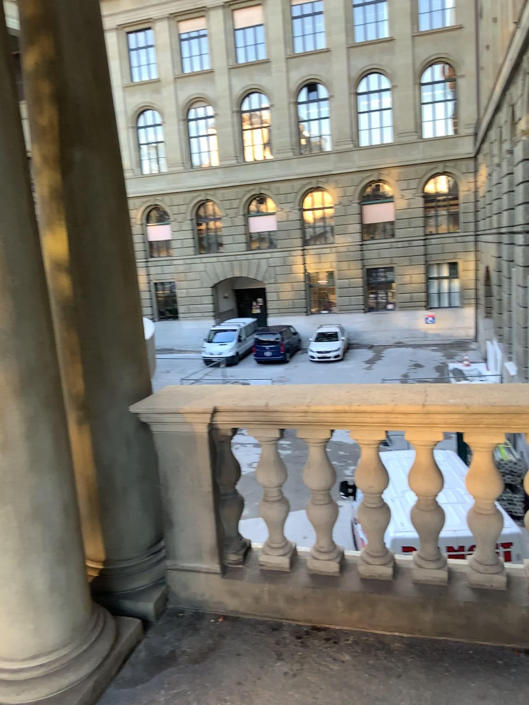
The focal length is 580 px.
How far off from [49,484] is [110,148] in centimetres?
145

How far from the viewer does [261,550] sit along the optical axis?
8.71 ft

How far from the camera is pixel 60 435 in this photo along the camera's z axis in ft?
7.02

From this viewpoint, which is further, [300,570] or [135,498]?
[135,498]

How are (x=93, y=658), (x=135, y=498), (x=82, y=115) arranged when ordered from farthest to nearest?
(x=135, y=498) → (x=82, y=115) → (x=93, y=658)

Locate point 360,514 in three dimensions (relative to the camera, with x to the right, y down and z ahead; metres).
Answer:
(0.42, 0.74, 2.52)

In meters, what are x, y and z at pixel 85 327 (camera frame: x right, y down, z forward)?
(-0.79, -0.08, 2.61)

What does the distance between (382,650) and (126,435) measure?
4.67ft

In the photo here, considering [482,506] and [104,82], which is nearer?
[482,506]

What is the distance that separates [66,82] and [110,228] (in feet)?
2.04

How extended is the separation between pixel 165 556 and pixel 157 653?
488mm

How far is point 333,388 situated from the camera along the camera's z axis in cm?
242

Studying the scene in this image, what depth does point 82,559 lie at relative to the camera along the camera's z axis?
2309 millimetres

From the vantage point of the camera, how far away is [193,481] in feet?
8.54

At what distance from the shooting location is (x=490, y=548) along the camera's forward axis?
7.75 feet

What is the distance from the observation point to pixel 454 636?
2367 millimetres

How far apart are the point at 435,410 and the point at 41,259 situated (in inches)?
62.7

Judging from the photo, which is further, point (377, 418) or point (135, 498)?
point (135, 498)

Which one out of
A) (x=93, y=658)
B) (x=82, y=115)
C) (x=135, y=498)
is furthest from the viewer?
(x=135, y=498)

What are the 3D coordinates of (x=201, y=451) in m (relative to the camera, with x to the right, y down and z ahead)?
(-0.27, 0.47, 2.56)

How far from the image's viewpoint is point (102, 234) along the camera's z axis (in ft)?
8.40

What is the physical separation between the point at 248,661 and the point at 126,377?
1.30 meters

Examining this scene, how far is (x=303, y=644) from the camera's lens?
95.0 inches
